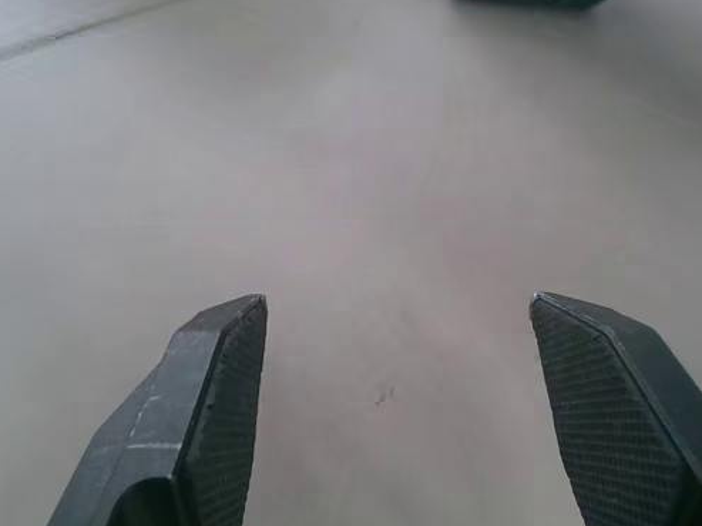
Which is at a greater distance from the camera, pixel (x=556, y=411) or pixel (x=326, y=414)?
=> Pixel (x=326, y=414).
Between pixel (x=382, y=301) and pixel (x=439, y=419), how far is it?
=> 3.3 centimeters.
Is the distance from the camera to pixel (x=588, y=491) smaller than the distance from the camera to pixel (x=442, y=461)? Return a boolean.
=> True
what depth is pixel (x=466, y=462) at
=> 11.3 centimeters.
Estimate the true distance between pixel (x=442, y=461) and pixel (x=466, y=462).
=> 0.5 centimeters.
What depth would a depth sensor at the camera report for pixel (x=382, y=301)?
=> 13.9 centimeters.
